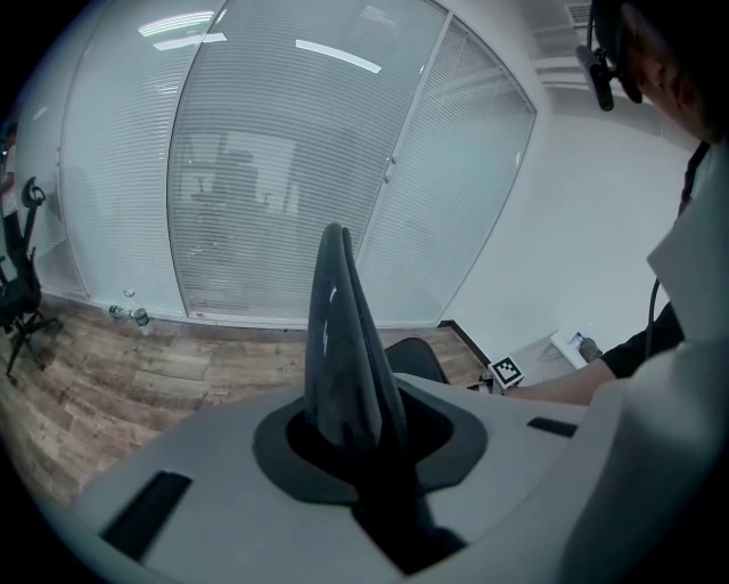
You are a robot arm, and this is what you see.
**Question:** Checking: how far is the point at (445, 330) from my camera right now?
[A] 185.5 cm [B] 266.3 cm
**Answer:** A

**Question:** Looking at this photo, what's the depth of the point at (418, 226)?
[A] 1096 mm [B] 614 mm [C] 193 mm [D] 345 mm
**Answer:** A

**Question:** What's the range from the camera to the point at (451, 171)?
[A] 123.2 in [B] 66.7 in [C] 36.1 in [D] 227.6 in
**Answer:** C

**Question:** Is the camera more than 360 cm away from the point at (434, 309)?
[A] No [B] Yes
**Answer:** A

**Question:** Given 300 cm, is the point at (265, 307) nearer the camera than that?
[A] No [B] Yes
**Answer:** B

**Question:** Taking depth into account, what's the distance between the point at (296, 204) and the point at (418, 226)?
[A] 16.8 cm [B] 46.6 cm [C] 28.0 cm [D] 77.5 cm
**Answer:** D

